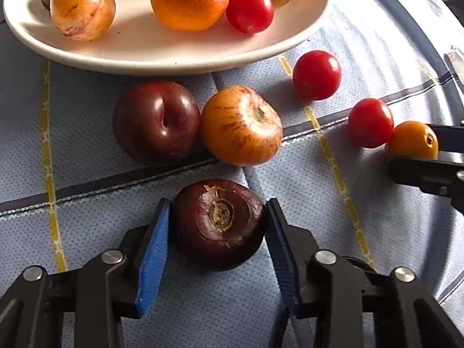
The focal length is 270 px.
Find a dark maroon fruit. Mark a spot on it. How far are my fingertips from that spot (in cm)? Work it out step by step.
Where the fingertips would meet: at (217, 210), depth ≈ 13.1 cm
Dark maroon fruit: at (215, 215), depth ≈ 11.1 cm
Ahead = object depth - fingertip depth = 11.1 - 13.1 = -2.0 cm
Right of the fingertips ≈ -0.1 cm
Down from the fingertips ≈ -0.3 cm
Straight-line distance = sqrt(ahead^2 + right^2 + down^2) = sqrt((-2.0)^2 + (-0.1)^2 + (-0.3)^2) = 2.0 cm
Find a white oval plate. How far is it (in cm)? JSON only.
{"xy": [137, 46], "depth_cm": 15.4}
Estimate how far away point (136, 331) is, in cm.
10.1
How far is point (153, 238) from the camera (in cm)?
8.9
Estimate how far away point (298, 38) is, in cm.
13.7
